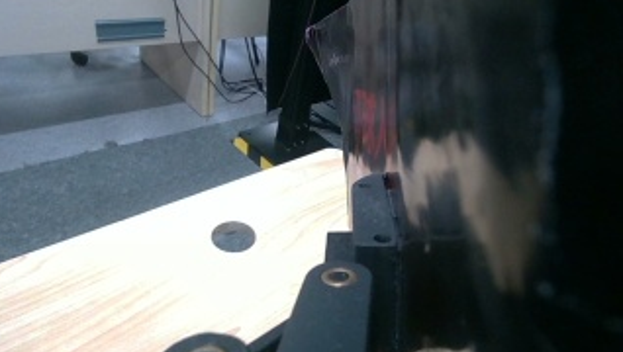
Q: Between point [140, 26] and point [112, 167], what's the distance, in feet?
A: 1.5ft
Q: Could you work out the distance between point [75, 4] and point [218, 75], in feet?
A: 1.9ft
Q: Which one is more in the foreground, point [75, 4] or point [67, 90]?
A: point [75, 4]
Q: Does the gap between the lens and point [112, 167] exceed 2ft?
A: yes
